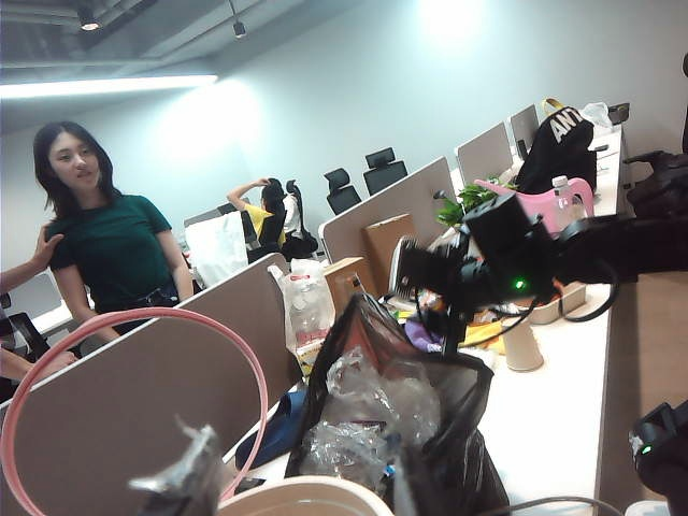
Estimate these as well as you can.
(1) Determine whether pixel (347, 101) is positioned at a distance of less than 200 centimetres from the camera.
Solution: no
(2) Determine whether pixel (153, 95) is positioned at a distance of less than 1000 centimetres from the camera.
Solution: yes
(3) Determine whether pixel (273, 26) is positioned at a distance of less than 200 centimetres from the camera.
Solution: no
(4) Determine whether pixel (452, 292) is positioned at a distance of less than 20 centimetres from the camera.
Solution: no
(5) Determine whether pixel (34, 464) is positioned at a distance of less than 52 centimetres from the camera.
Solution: no
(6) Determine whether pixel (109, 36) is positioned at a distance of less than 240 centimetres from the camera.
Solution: no
